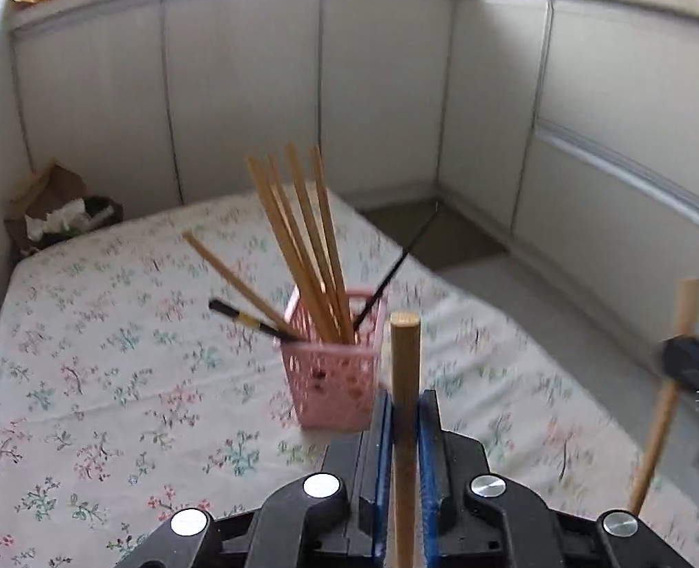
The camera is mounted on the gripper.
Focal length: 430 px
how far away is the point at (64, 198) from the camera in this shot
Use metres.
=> It's roughly 0.77 metres from the lens.
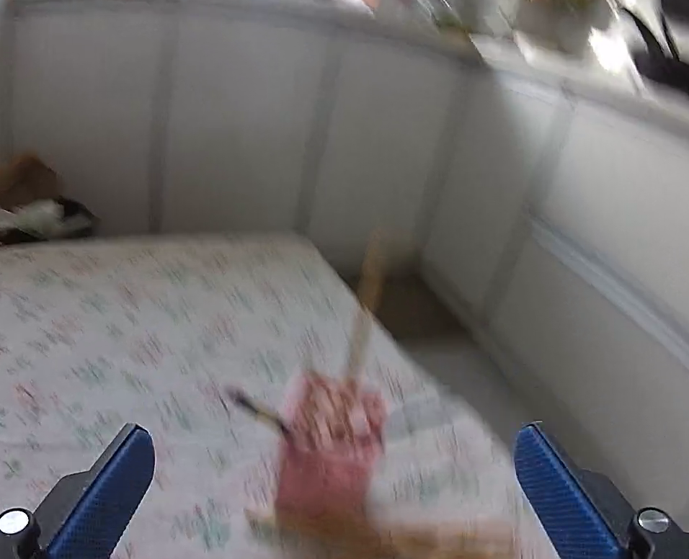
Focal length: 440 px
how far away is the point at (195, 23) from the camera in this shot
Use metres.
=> It's roughly 0.83 metres from the lens.
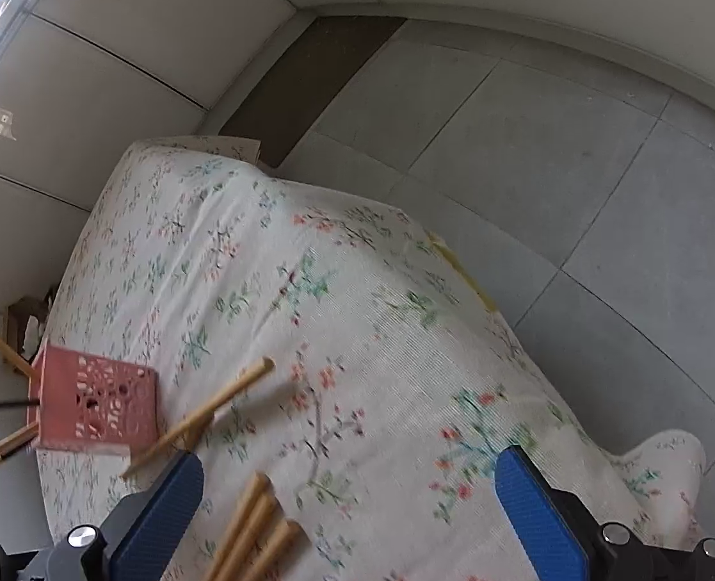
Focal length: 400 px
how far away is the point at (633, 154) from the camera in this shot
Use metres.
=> It's roughly 0.41 metres from the lens.
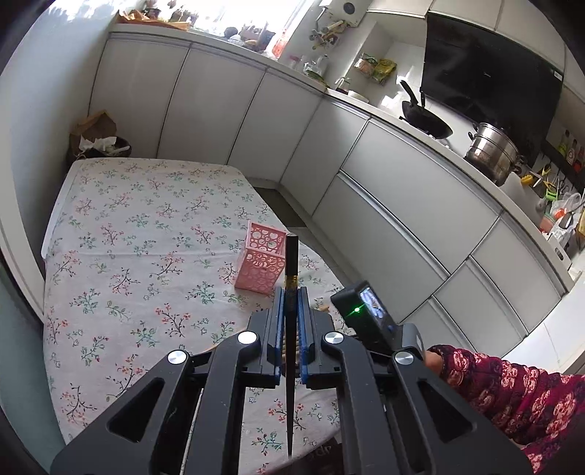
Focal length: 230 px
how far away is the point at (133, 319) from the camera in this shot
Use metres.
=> It's roughly 0.25 metres from the lens.
